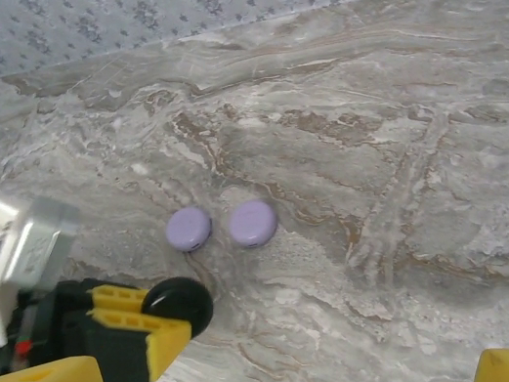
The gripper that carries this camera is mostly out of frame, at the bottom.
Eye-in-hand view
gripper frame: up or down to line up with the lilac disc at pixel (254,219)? down
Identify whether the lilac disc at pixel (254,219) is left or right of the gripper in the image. left
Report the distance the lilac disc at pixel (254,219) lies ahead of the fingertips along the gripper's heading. 276 mm
